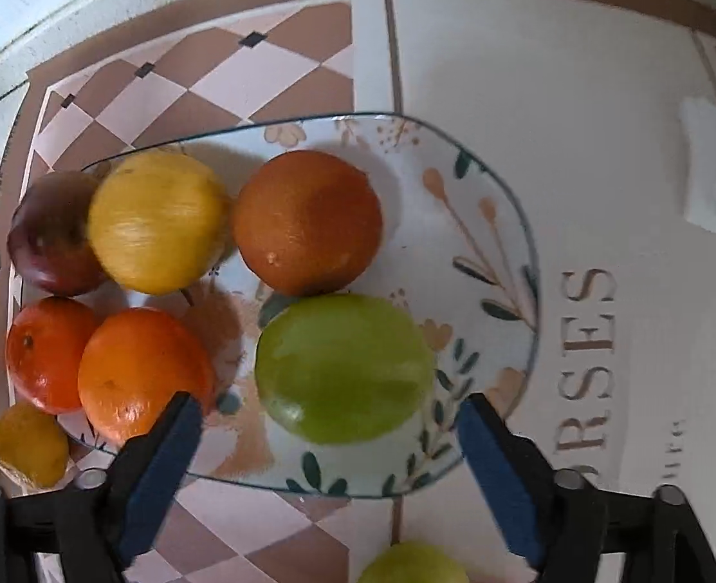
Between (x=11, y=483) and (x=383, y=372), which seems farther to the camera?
(x=11, y=483)

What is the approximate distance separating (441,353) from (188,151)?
5.89 inches

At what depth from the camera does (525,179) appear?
0.17 meters

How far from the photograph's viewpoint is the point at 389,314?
0.13m

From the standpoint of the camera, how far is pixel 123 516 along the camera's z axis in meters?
0.06

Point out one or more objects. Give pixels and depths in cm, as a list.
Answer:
- red-brown apple (51,235): 13.3 cm
- small yellow fruit (29,444): 15.8 cm
- green apple (344,366): 12.0 cm
- yellow lemon (156,221): 12.9 cm

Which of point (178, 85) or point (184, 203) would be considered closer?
point (184, 203)

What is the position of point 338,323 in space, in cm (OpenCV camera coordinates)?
(-0.6, 1.0, 12.3)

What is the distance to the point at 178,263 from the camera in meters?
0.14

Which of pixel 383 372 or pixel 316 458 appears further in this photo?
pixel 316 458

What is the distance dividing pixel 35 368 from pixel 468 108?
9.77 inches

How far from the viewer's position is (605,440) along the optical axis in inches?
6.12

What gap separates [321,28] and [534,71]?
123mm

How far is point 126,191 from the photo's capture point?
127mm

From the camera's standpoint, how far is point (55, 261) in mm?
138

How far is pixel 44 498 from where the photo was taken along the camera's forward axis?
0.185ft

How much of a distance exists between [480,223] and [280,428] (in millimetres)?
123

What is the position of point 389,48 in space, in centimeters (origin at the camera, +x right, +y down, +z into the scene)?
(1.9, -13.2, 18.7)
